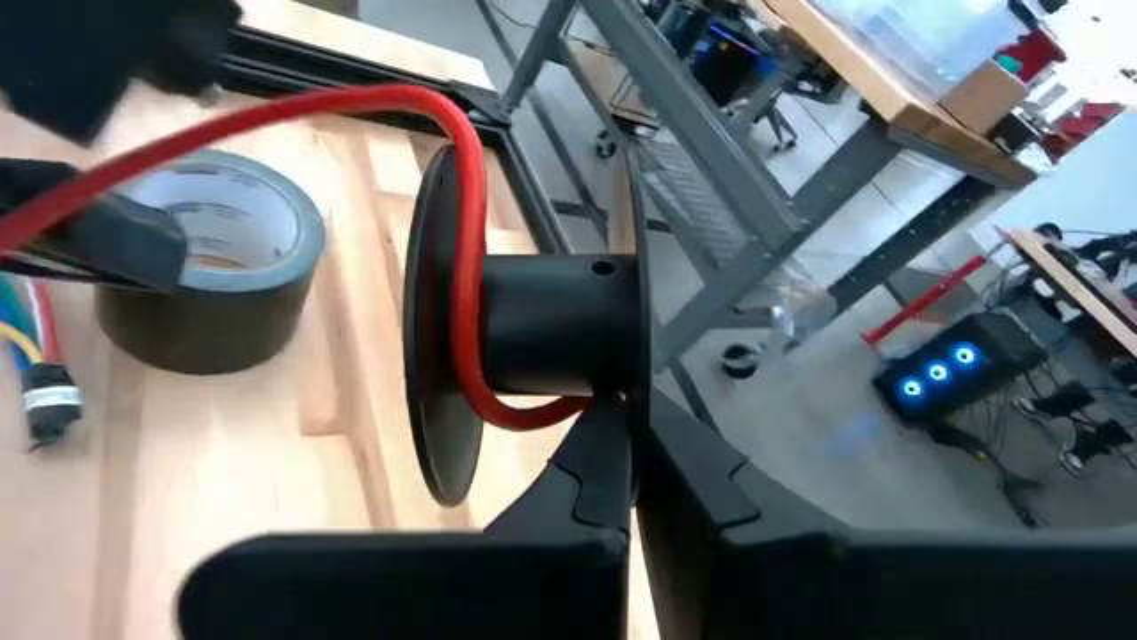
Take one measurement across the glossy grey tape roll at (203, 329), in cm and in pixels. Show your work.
Physical size ≈ 12.3 cm
Edge pixels: (185, 372), (237, 158)
Size in the image = √((237 − 185)² + (372 − 158)²) = 220 px
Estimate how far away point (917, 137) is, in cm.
103.8
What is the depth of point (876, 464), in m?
2.045
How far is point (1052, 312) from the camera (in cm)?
240.9
